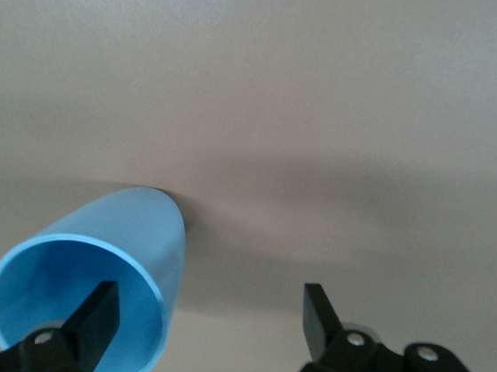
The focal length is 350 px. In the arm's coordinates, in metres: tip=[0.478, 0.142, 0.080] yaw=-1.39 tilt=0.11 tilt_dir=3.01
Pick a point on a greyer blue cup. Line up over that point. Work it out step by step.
Greyer blue cup: pixel (124, 238)
Spot straight below the gripper: (224, 227)
Gap right in the picture ≈ -0.037 m
Gap up in the picture ≈ 0.033 m, after correcting for the viewing angle (in raw pixels, the point is below the landing spot)
Picture right, in the arm's axes = (cos(yaw), sin(yaw)) = (cos(-1.39), sin(-1.39)) = (0.180, -0.984)
Picture up, in the arm's axes = (-sin(yaw), cos(yaw)) = (0.984, 0.180)
Move = gap right × picture right + gap up × picture up = -0.037 × (0.180, -0.984) + 0.033 × (0.984, 0.180) = (0.026, 0.042) m
New position = tip + move = (0.478, 0.142) + (0.026, 0.042) = (0.504, 0.184) m
Distance to move = √(0.026² + 0.042²) = 0.049 m
Lined up already (within 0.02 m)? 0.049 ≥ 0.02, so no
